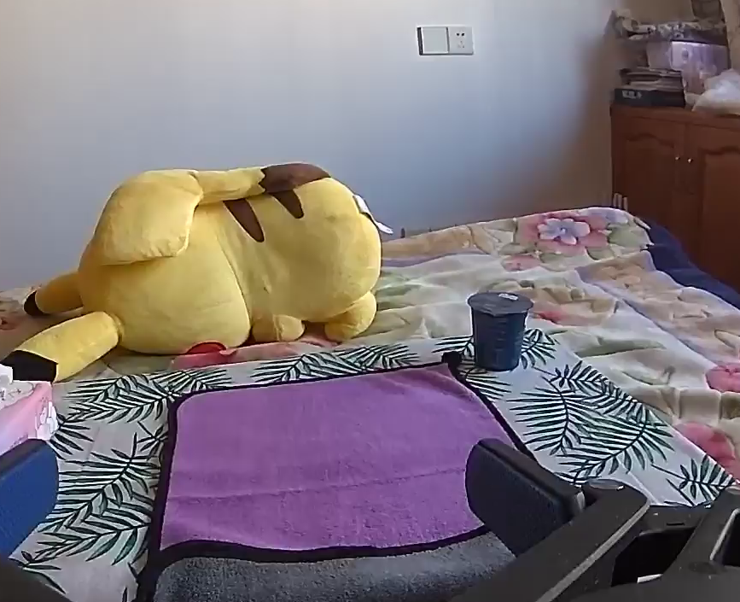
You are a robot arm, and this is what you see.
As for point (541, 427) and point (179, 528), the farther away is point (541, 427).
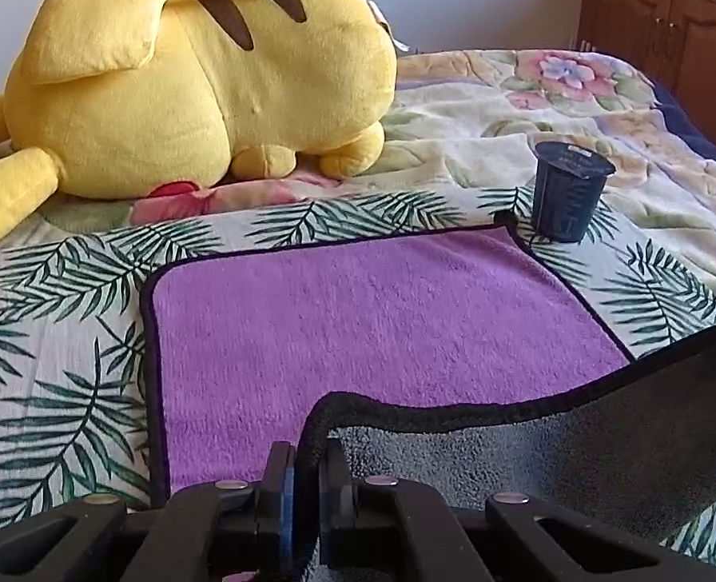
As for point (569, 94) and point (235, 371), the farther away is point (569, 94).
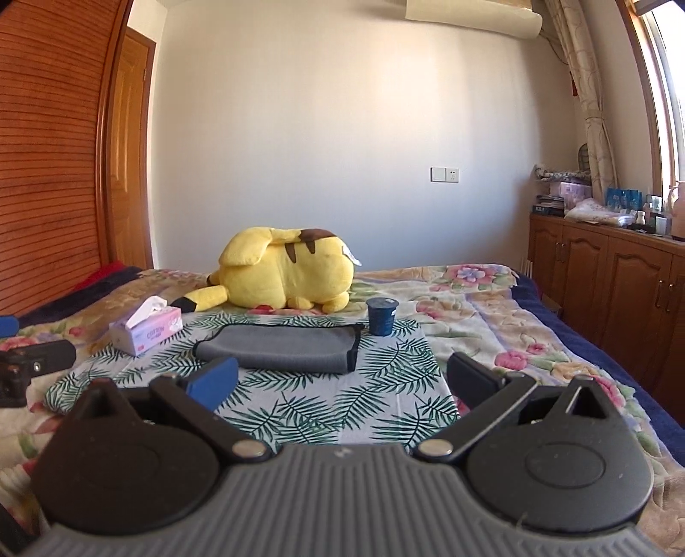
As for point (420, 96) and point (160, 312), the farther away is point (420, 96).
